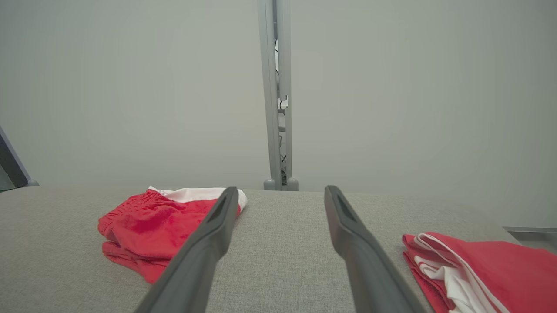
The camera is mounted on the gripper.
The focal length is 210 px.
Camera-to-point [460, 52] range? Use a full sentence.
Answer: Looking through the camera, point [460, 52] is about 20.0 inches away.
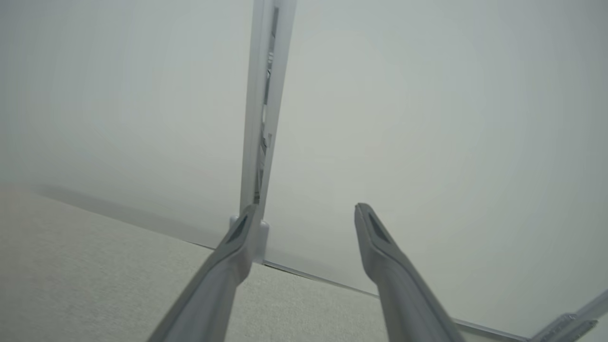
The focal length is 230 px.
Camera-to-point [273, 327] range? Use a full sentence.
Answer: Looking through the camera, point [273, 327] is about 12.1 inches away.
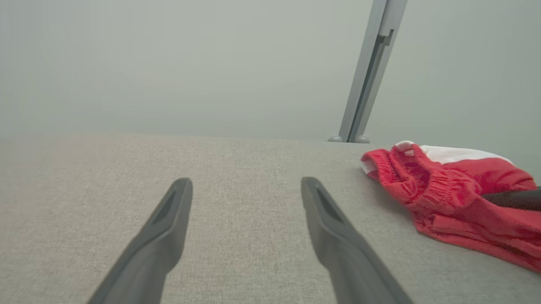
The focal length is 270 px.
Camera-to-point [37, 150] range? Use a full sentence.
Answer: Looking through the camera, point [37, 150] is about 12.8 inches away.
